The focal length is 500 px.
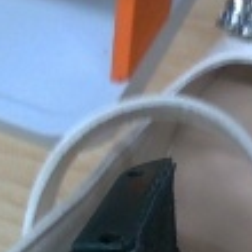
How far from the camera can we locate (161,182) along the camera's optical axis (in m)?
0.094

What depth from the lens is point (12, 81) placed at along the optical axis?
0.714ft

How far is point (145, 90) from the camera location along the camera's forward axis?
0.682 ft

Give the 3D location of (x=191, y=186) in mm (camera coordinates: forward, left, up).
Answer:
(178, -24, -22)

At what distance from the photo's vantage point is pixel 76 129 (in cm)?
19.1

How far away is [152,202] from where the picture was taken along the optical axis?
0.280 feet

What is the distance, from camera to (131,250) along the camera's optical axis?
0.072 m

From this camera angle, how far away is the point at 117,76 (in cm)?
19.7

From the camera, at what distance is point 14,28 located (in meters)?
0.233

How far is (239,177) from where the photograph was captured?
0.573 ft

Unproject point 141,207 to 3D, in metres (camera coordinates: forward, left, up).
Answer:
(0.084, -0.003, -0.014)
